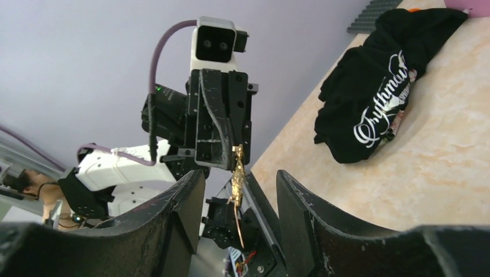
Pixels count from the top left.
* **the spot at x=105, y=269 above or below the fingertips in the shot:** below
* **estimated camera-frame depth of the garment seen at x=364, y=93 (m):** 0.484
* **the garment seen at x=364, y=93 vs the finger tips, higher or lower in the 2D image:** higher
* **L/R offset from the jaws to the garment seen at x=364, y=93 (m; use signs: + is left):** -0.238
